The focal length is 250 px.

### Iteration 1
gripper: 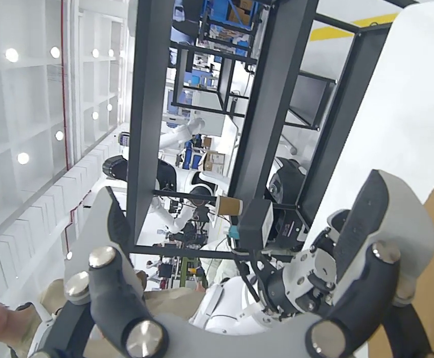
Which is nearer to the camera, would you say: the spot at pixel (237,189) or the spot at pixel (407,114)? The spot at pixel (407,114) is closest.
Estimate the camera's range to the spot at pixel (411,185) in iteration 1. Approximately 31.3 cm.

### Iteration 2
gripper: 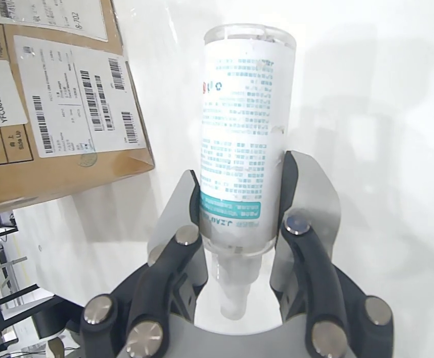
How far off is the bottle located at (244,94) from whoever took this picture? 8.3 cm from the camera.
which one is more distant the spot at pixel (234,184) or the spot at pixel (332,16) The spot at pixel (332,16), it's more distant.
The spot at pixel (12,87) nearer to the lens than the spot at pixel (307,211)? No
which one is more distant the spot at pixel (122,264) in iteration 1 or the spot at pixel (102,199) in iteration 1 Farther: the spot at pixel (102,199) in iteration 1
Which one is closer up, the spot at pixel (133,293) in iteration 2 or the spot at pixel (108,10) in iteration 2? The spot at pixel (133,293) in iteration 2 is in front.

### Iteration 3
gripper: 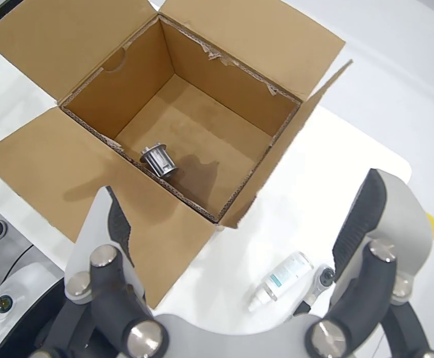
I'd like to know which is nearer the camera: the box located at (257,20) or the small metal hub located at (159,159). Should be the box.
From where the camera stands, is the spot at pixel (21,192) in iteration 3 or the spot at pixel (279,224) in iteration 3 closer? Should be the spot at pixel (21,192) in iteration 3.

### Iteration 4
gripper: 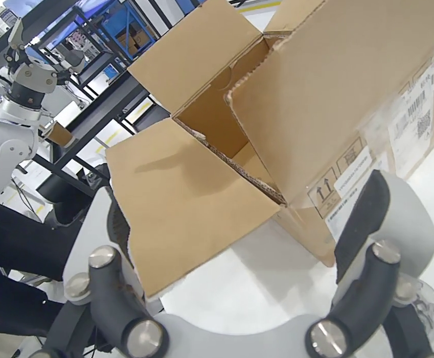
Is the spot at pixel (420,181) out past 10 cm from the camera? Yes

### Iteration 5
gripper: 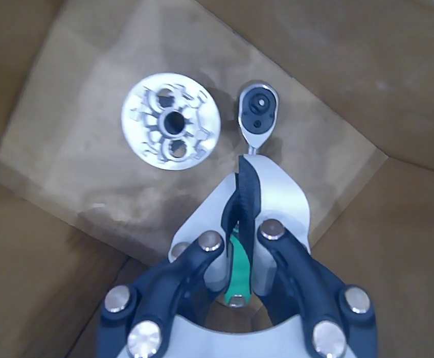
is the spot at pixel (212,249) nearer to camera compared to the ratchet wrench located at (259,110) Yes
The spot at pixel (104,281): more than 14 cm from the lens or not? Yes

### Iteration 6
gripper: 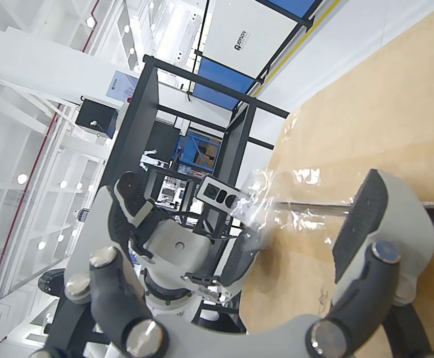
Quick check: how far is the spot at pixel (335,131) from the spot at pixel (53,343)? The distance is about 16.4 cm.
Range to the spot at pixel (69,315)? Looks like 7.9 cm.
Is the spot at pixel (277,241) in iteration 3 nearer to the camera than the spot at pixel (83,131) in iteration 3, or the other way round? Looks like the spot at pixel (83,131) in iteration 3.
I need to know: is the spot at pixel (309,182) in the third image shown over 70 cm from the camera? No
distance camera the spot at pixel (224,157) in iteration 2 9.2 cm or so.
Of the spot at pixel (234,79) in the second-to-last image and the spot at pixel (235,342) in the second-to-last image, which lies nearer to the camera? The spot at pixel (235,342) in the second-to-last image is in front.
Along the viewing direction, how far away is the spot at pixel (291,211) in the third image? Depth: 48.9 cm.
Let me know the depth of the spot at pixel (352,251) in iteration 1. Depth: 7.7 cm.
